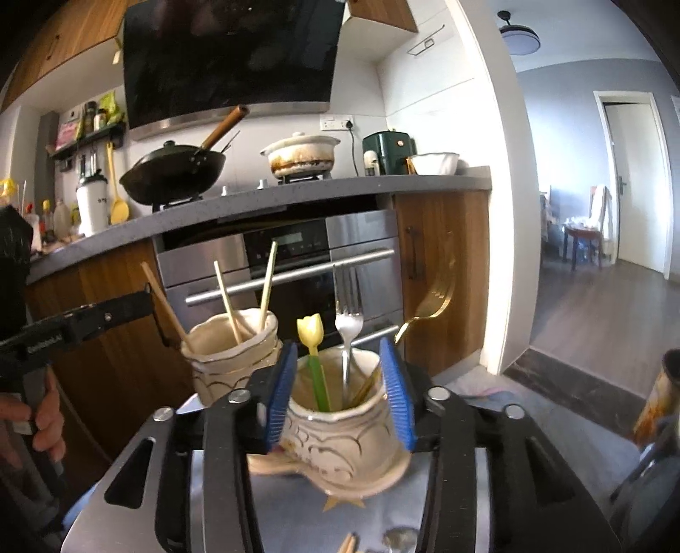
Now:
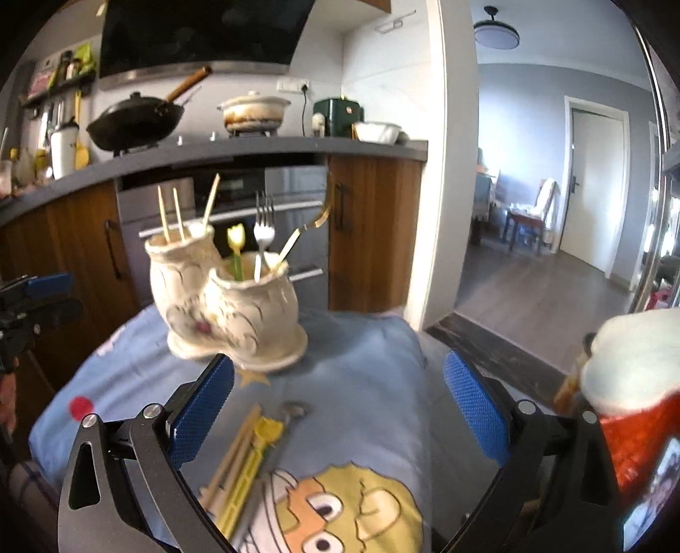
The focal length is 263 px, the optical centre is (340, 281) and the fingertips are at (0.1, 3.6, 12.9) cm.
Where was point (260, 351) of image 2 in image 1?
[354, 478]
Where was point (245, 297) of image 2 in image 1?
[336, 429]
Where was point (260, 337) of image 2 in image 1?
[356, 469]
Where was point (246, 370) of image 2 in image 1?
[334, 495]
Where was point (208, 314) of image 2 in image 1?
[282, 441]
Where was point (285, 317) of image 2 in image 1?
[388, 440]
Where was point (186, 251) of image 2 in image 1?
[240, 358]
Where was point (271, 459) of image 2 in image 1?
out of view
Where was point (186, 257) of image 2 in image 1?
[241, 363]
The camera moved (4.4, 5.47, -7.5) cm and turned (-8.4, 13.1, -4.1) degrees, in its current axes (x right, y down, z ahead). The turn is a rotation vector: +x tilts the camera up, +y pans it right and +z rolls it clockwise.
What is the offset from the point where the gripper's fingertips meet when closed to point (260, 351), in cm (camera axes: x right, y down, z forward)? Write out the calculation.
Match in image 1: (354, 478)
Lens distortion: too large to triangulate
Depth ~ 25.1 cm
Right of the camera ~ -8.1 cm
Down from the camera ~ 7.1 cm
Offset = (right, down, depth) - fingertips = (-8.1, 7.1, 25.1) - (0.1, 3.6, 12.9) = (-8.2, 3.5, 12.2) cm
Between the fingers? no
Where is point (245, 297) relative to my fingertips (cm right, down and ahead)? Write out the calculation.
Match in image 1: (336, 429)
Lens distortion: too large to triangulate
Depth ~ 22.8 cm
Right of the camera ~ -8.6 cm
Down from the camera ~ 1.4 cm
Offset = (right, down, depth) - fingertips = (-8.6, 1.4, 22.8) - (0.1, 3.6, 12.9) = (-8.7, -2.2, 9.9) cm
Between the fingers? no
